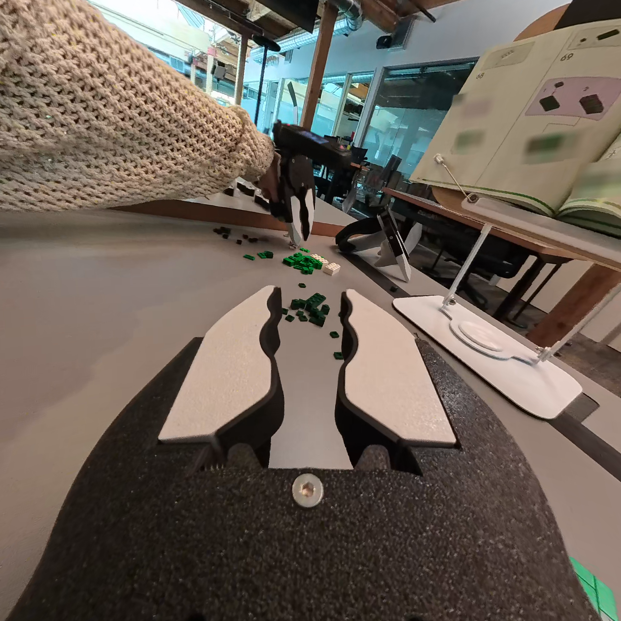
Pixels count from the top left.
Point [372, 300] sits 0.396 metres from the camera.
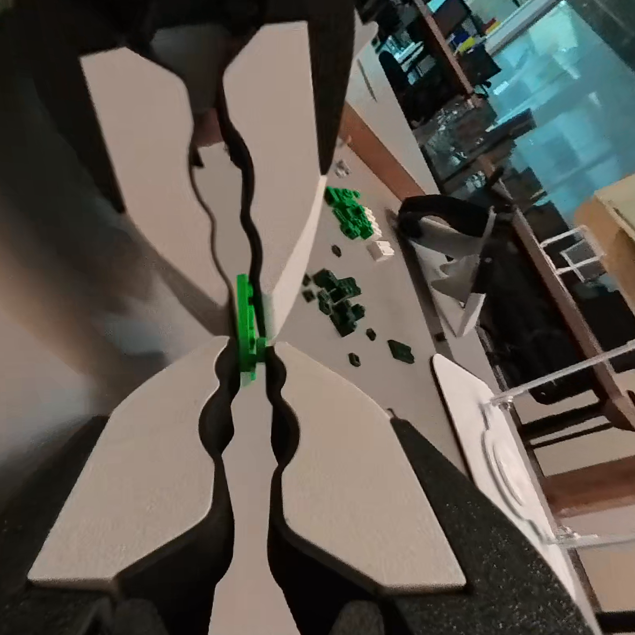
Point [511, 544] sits 0.070 metres from the camera.
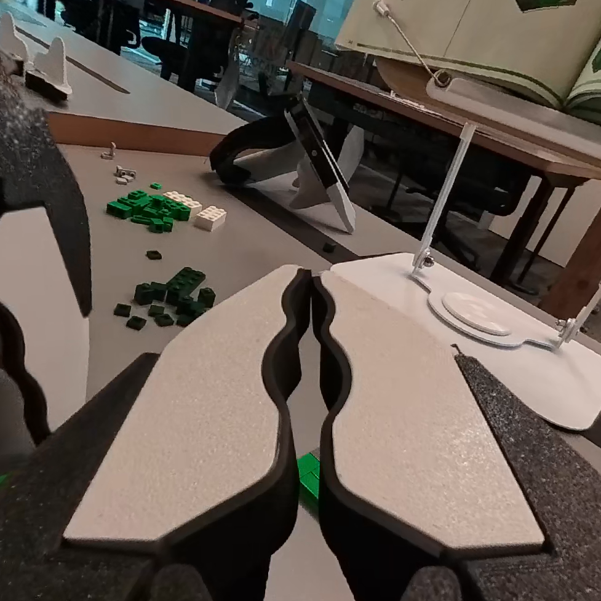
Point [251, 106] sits 5.054 metres from the camera.
